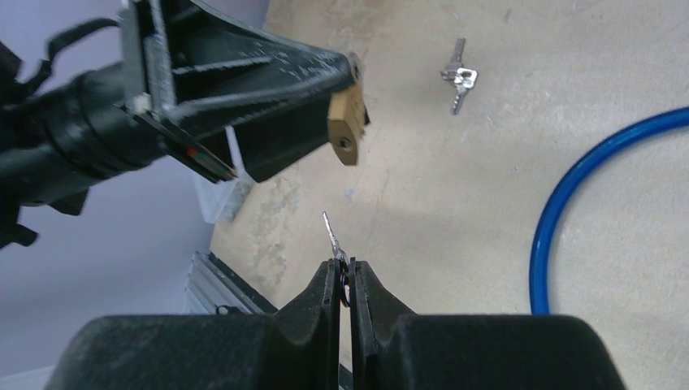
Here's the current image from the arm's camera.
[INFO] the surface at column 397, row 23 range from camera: 397 millimetres
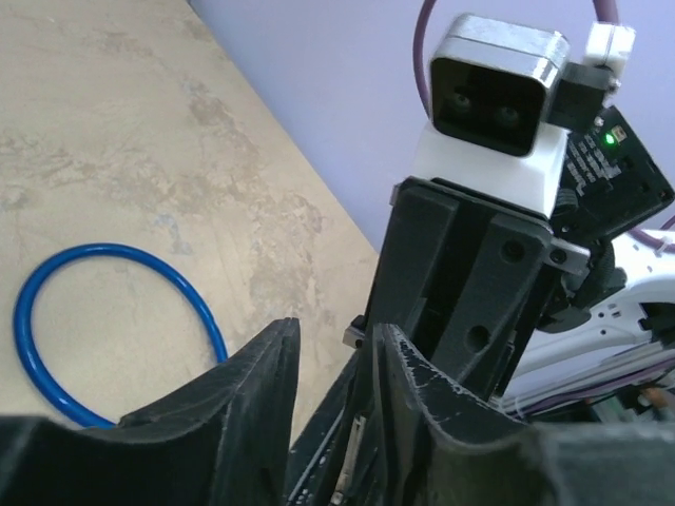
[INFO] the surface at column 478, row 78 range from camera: 149 millimetres
